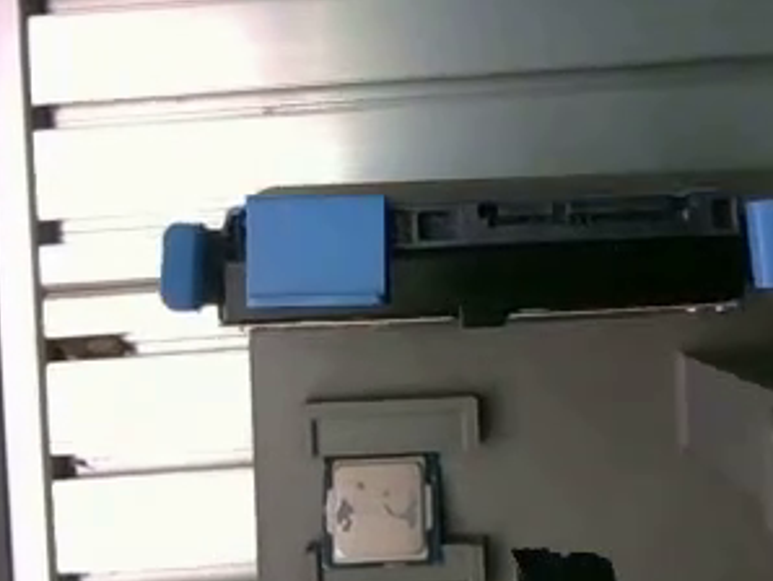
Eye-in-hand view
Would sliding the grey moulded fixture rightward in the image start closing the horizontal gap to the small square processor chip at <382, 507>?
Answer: no
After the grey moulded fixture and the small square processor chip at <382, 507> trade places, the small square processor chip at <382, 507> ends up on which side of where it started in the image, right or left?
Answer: right
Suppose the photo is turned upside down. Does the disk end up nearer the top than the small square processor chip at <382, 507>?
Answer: no
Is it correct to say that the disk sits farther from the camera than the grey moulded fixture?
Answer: no
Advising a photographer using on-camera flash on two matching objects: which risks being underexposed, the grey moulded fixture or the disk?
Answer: the grey moulded fixture
